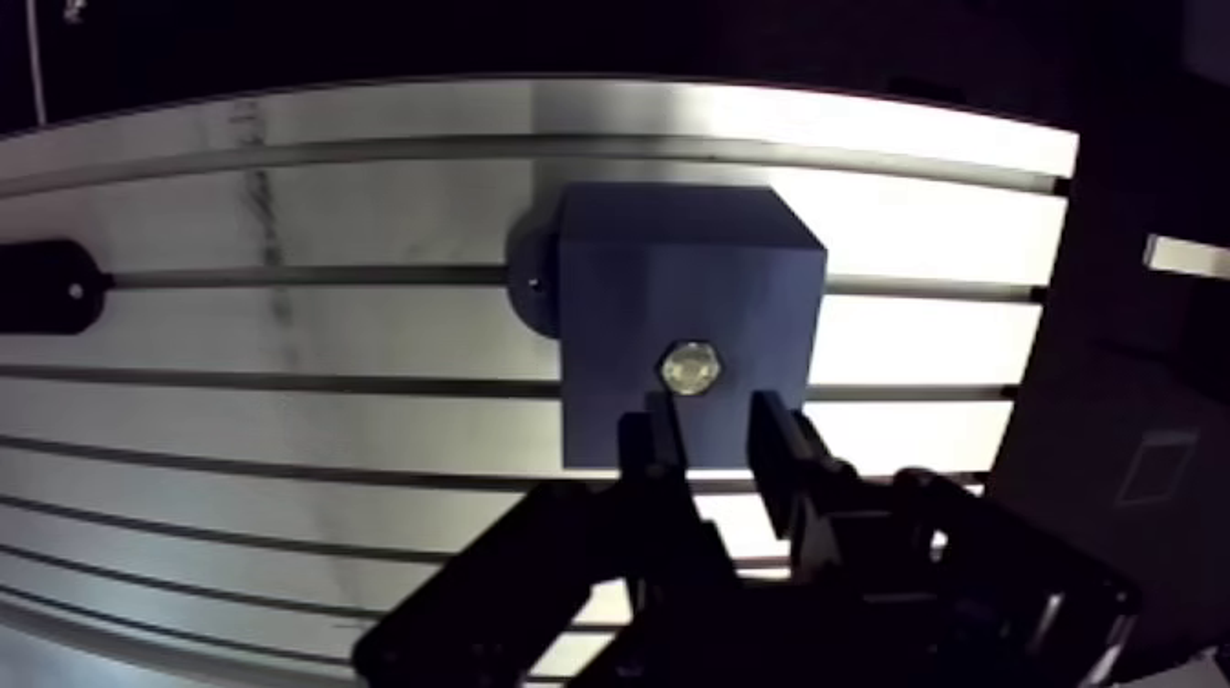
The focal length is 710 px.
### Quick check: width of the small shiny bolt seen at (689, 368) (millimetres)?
17

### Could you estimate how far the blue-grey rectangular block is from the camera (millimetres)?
187

